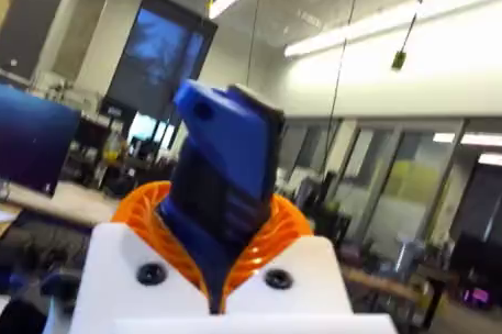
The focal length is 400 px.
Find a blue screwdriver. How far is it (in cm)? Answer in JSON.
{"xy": [221, 188], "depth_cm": 15.3}
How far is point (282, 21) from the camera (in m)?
6.914
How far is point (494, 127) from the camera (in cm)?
502.4
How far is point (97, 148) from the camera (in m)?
5.026
